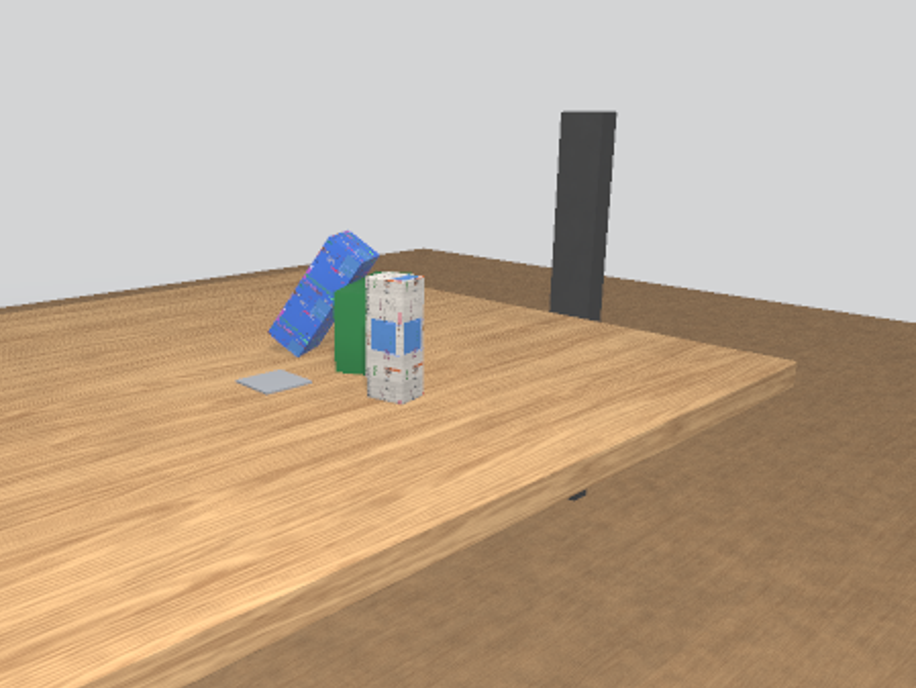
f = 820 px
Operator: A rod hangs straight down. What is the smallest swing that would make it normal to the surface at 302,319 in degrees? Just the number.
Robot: 90
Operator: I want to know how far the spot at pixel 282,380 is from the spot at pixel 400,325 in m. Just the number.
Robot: 0.147
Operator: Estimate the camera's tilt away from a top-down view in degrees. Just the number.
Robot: 75
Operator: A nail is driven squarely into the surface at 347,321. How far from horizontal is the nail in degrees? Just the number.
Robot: 0
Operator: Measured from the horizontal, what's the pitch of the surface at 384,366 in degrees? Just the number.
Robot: 90
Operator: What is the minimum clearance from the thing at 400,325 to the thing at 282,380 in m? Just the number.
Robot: 0.068
